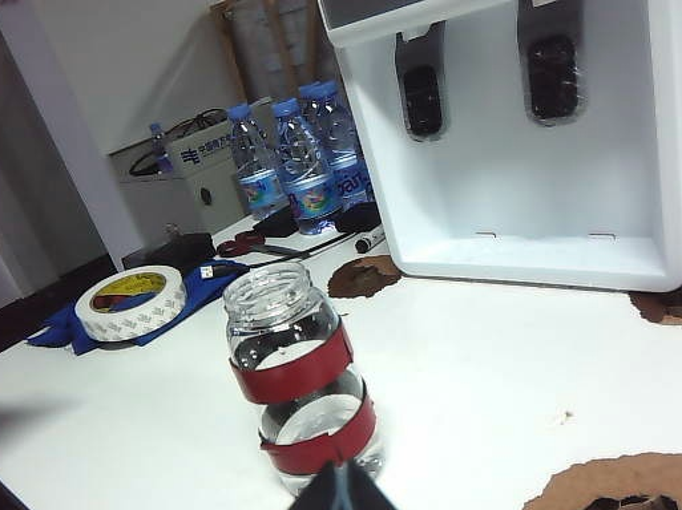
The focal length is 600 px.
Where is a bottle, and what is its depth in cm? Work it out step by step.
Pixel: (305, 171)
Opposite edges: (281, 103), (324, 228)
Size in the image = sqrt((324 - 281)^2 + (228 - 103)^2) = 132 px
Actual size ≈ 15.9 cm
Distance from the camera = focal length * actual size / size in the image = 600 * 15.9 / 132 = 72.3 cm
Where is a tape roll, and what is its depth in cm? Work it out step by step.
Pixel: (107, 326)
Opposite edges: (79, 321), (184, 286)
Size in the image = sqrt((184 - 79)^2 + (321 - 286)^2) = 111 px
Actual size ≈ 11.4 cm
Distance from the camera = focal length * actual size / size in the image = 600 * 11.4 / 111 = 61.6 cm
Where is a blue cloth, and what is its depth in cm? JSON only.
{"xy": [63, 326], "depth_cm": 73.9}
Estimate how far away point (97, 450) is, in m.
0.473
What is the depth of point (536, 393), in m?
0.362
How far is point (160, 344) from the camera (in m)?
0.610
